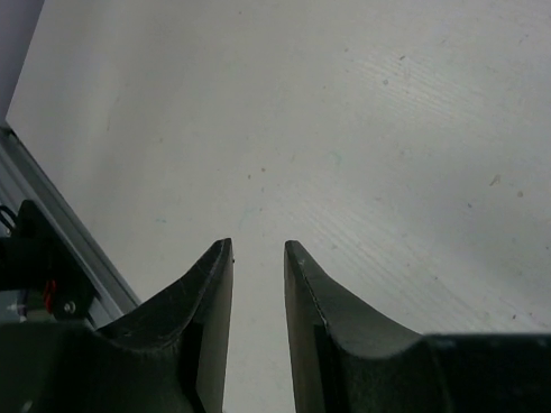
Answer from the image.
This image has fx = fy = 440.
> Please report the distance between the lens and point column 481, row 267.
Approximately 10.3 in
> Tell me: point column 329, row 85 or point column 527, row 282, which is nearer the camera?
Point column 527, row 282
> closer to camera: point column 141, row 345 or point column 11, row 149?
Point column 141, row 345
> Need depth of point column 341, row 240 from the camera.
Approximately 12.4 in
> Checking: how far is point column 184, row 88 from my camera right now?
Approximately 16.5 in
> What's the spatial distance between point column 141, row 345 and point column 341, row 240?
Approximately 10.2 in
